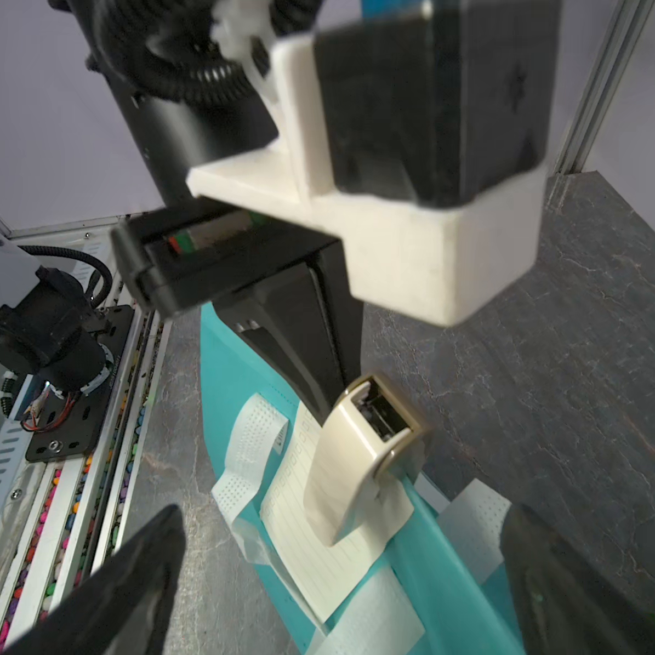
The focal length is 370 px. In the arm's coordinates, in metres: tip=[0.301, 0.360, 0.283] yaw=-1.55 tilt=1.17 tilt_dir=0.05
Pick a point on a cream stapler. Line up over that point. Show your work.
Cream stapler: at (359, 455)
Spot straight below the gripper: (362, 615)
Offset right in the image ~ 0.005 m
Offset up in the image ~ 0.025 m
Image right, in the arm's axes = (cos(yaw), sin(yaw)) = (cos(-1.55), sin(-1.55)) = (0.021, -1.000)
Image up, in the arm's axes = (-sin(yaw), cos(yaw)) = (1.000, 0.021)
Move = offset right * image right + offset up * image up = 0.005 * (0.021, -1.000) + 0.025 * (1.000, 0.021) = (0.025, -0.004) m
Target = tip + move = (0.301, 0.360) + (0.025, -0.004) = (0.326, 0.356) m
Length of the move = sqrt(0.025**2 + (-0.004)**2) = 0.025 m
Lined up before moving (within 0.02 m)? 0.025 >= 0.02, so no
